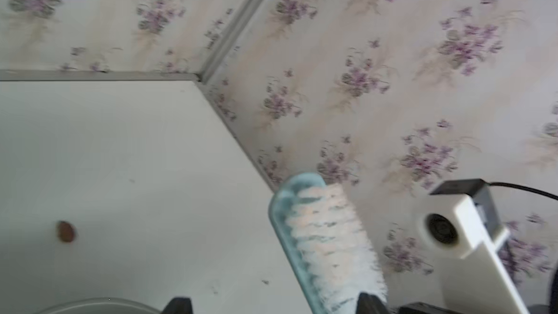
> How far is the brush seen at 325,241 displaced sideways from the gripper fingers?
right: 2.1 centimetres
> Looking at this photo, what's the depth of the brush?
approx. 13.8 centimetres
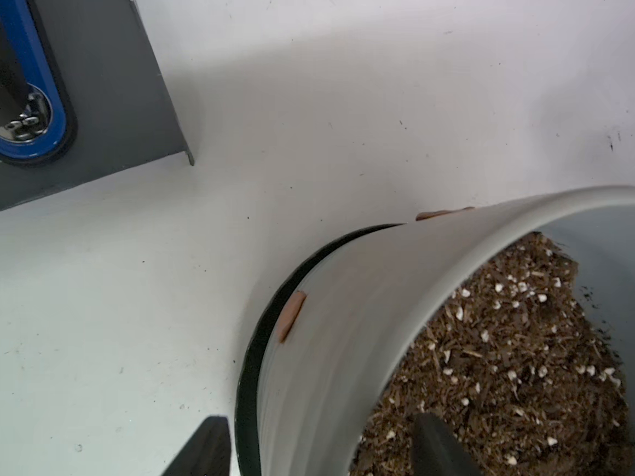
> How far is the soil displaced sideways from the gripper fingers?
right: 8.7 centimetres
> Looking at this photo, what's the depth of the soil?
approx. 17.4 centimetres
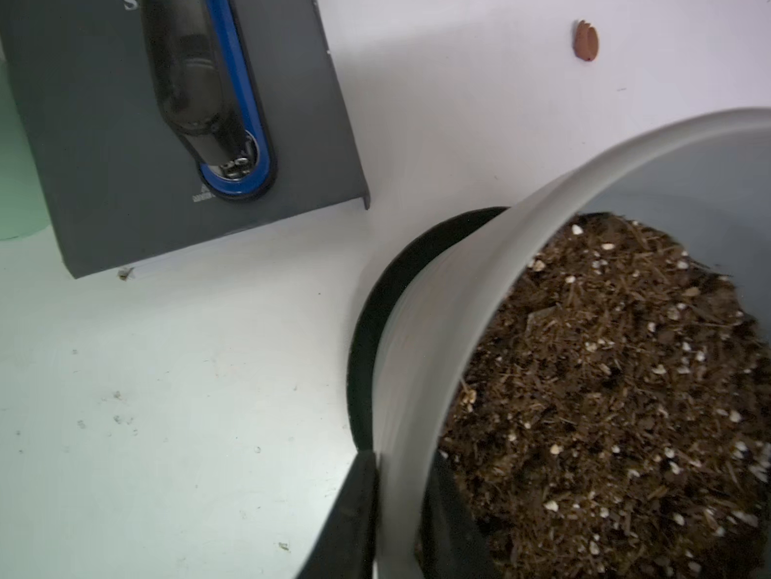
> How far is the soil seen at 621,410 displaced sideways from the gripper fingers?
right: 9.5 centimetres
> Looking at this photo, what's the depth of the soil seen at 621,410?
approx. 14.2 centimetres
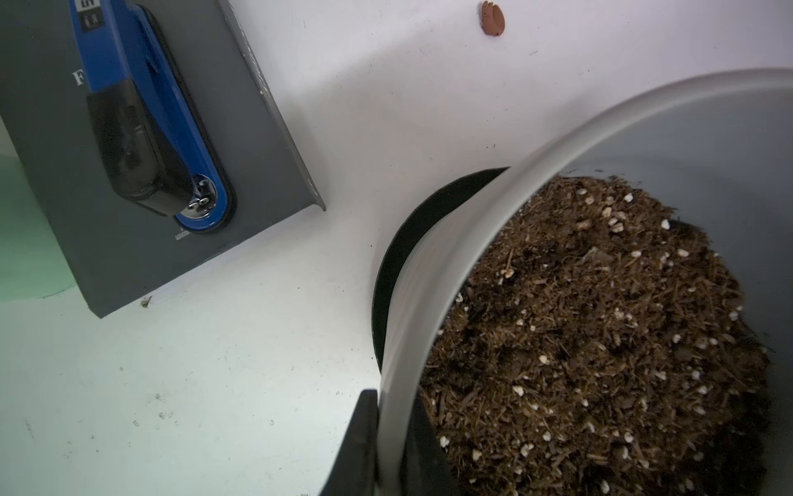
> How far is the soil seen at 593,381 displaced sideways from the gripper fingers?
right: 9.4 centimetres
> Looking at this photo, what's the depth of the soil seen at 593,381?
approx. 12.9 centimetres
